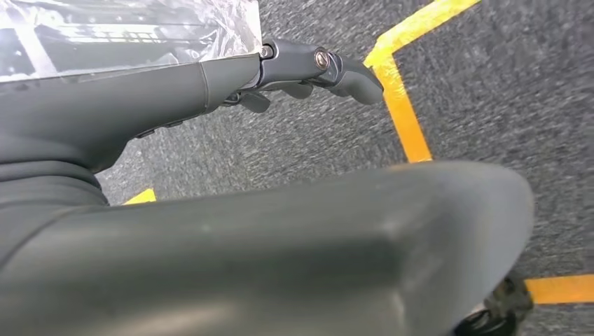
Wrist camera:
the spot at pixel [473, 73] depth value - 385 millimetres
measured depth of the carpet located at [503, 84] - 370 millimetres
